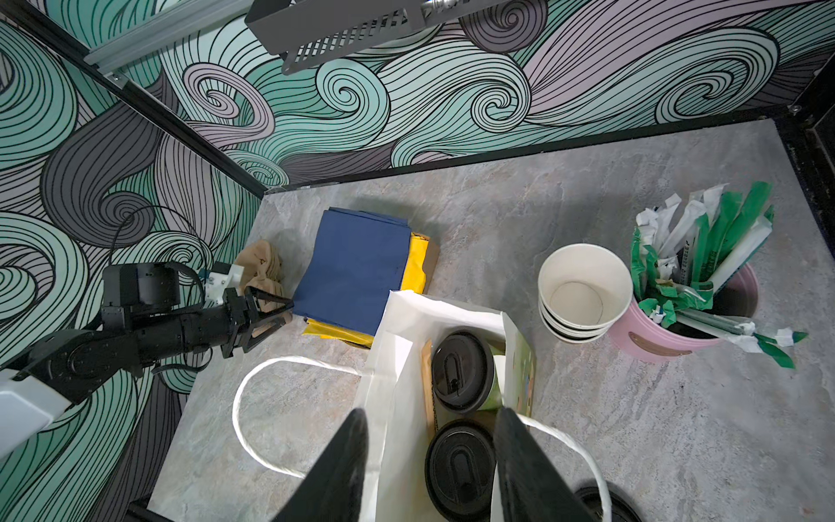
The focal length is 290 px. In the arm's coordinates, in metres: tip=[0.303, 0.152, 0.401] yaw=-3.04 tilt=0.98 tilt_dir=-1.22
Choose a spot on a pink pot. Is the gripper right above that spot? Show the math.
Pink pot: pixel (655, 344)
Where the gripper would land: (519, 419)
Gap right in the picture ≈ 0.162 m
Gap up in the picture ≈ 0.067 m
Picture right, in the arm's axes = (cos(yaw), sin(yaw)) = (cos(-3.04), sin(-3.04)) = (-0.995, -0.101)
Picture up, in the arm's axes = (-sin(yaw), cos(yaw)) = (0.101, -0.995)
Move = gap right × picture right + gap up × picture up = 0.162 × (-0.995, -0.101) + 0.067 × (0.101, -0.995) = (-0.154, -0.083) m
Target = tip + move = (0.303, 0.152) + (-0.154, -0.083) = (0.149, 0.069) m
Length of the move = √((-0.154)² + (-0.083)²) = 0.175 m
Lined up (within 0.02 m)? 0.175 ≥ 0.02, so no
